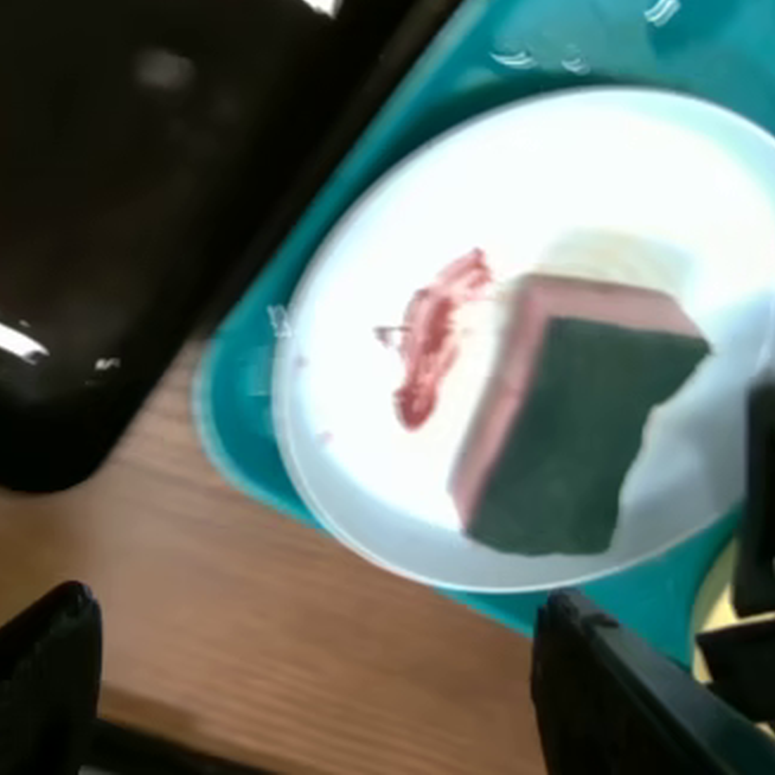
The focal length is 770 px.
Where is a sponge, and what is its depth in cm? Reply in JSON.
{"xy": [603, 356], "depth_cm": 23.5}
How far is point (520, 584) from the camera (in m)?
0.30
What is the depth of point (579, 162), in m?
0.23
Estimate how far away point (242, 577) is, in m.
0.31
